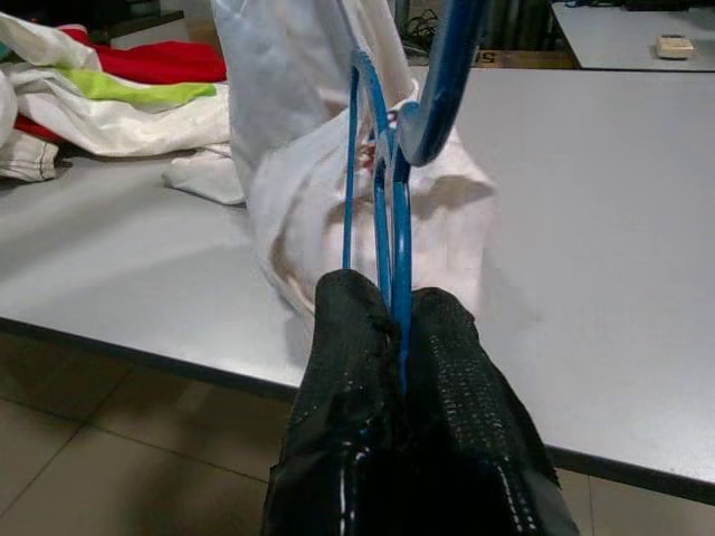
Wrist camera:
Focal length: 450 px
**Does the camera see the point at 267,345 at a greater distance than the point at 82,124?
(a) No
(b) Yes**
(a)

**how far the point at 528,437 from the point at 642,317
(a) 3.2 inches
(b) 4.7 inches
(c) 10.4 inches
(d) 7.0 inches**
(c)

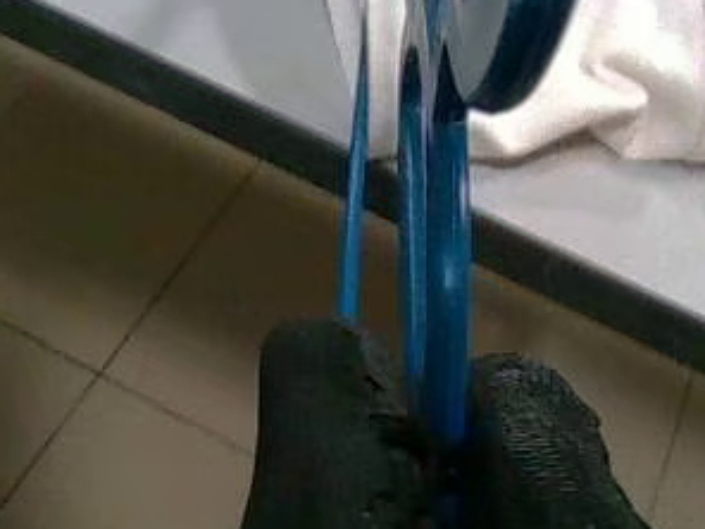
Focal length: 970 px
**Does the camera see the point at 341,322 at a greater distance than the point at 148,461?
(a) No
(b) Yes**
(a)

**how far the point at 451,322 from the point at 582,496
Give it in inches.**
0.8 inches

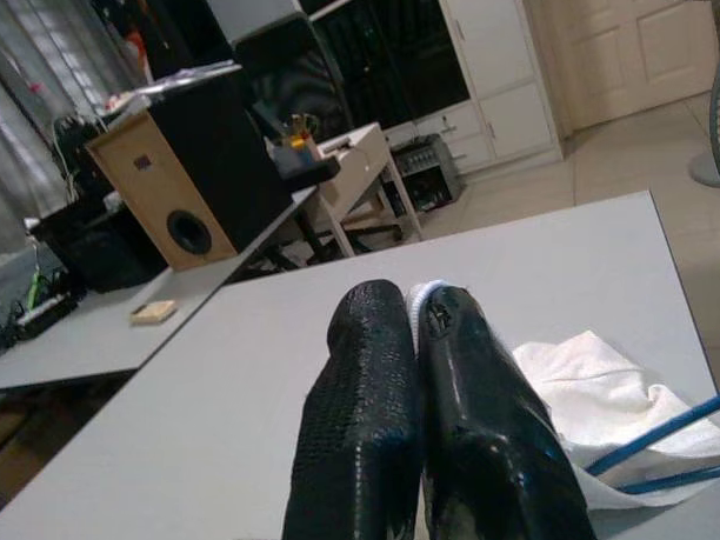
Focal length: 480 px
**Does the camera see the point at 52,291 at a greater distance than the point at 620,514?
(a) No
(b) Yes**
(b)

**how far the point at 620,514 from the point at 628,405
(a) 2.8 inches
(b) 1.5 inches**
(a)

